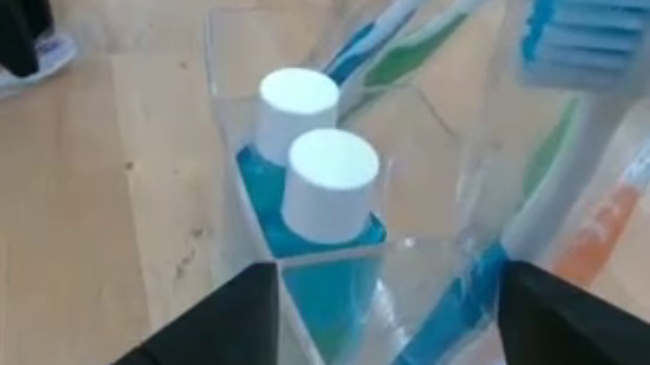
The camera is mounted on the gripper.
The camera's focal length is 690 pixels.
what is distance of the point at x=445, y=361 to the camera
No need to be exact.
5 inches

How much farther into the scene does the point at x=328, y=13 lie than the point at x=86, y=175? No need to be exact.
5 inches

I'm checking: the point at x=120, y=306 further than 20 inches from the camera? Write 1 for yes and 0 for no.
0

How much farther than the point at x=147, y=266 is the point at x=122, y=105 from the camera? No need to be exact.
3 inches

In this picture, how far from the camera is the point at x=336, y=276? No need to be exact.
7 inches

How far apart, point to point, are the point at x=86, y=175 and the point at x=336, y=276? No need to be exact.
6 inches

